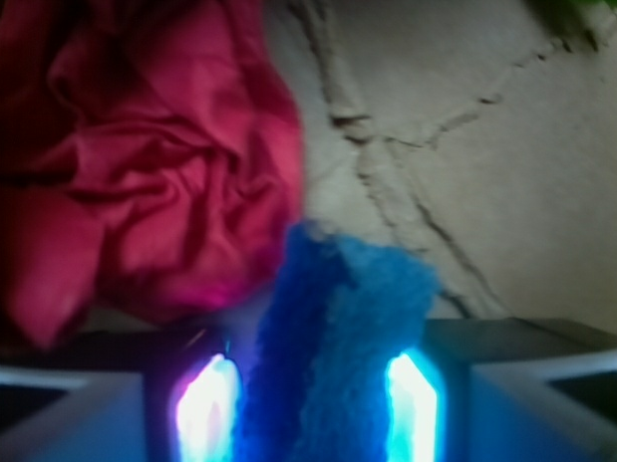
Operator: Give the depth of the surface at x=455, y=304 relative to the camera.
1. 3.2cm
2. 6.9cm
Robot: 2
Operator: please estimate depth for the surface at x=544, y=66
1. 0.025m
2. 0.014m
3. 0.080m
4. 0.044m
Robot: 3
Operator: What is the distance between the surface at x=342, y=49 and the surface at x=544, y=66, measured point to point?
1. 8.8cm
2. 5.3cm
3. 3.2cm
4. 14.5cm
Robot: 2
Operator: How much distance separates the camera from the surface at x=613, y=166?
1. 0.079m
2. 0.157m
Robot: 1
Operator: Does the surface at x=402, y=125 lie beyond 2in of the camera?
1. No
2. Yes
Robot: 2
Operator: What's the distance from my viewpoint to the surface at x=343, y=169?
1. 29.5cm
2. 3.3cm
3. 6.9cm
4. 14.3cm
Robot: 3
